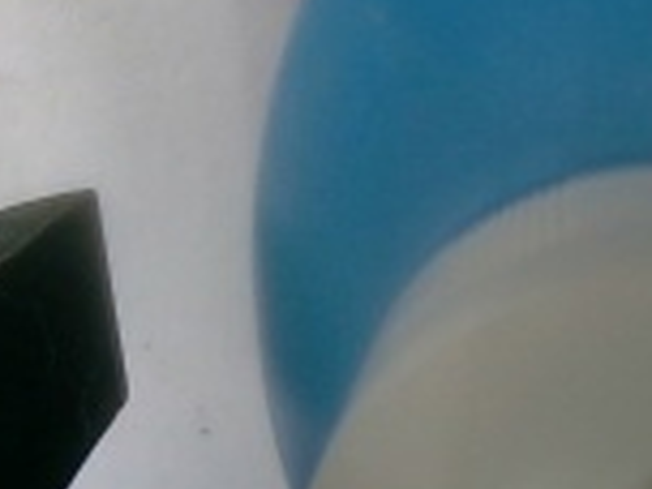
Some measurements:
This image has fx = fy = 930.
The distance from the camera to the spot at <45, 315> is 3.6 in.
For the spot at <49, 139> versus the spot at <6, 396>, the deeper object is the spot at <49, 139>.
From the viewpoint of this photo, the spot at <87, 255> is 3.8 in away.
Measured from the camera, the closer of the spot at <66, 62> and the spot at <40, 375> is the spot at <40, 375>.
The distance between the camera and the spot at <135, 341> comes out to 11.6 in.
